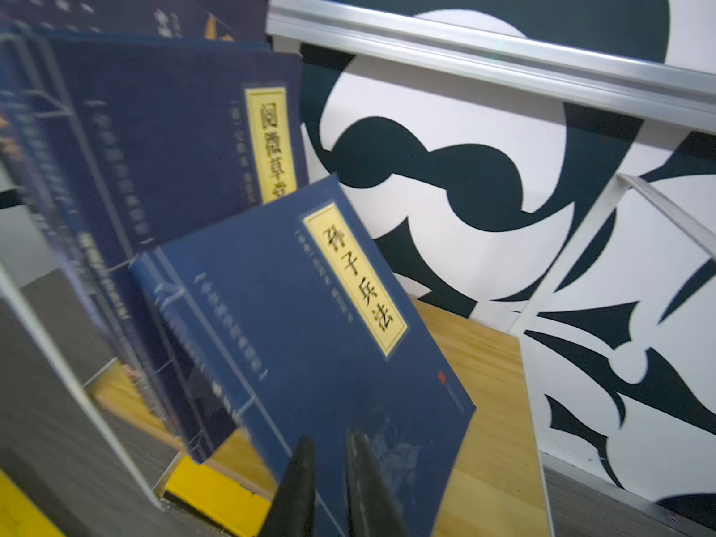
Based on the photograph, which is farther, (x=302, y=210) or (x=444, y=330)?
(x=444, y=330)

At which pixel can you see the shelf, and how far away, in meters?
[485, 372], 0.260 meters

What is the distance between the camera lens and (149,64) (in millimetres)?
109

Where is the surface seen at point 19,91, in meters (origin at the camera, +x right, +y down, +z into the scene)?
(-0.100, -0.049, 0.081)

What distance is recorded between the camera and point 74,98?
9.2cm

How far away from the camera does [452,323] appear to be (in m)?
0.296

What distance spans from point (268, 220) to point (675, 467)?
1.943ft

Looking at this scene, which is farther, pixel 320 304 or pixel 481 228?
pixel 481 228

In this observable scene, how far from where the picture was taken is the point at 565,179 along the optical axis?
0.304m

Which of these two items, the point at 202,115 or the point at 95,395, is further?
the point at 95,395

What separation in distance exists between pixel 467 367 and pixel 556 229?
17.5cm

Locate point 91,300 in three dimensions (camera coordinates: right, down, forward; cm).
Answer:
(-12.1, 1.3, 12.6)

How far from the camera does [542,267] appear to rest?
35.3 cm

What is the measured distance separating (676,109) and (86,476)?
60.8 cm

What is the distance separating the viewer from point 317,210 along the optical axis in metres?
0.166

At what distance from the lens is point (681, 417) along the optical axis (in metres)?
0.388

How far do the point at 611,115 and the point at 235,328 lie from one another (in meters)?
0.333

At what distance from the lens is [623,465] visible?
444 millimetres

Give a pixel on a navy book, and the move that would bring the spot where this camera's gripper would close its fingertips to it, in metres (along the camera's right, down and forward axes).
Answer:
(308,326), offset (-0.014, -0.026, 0.045)
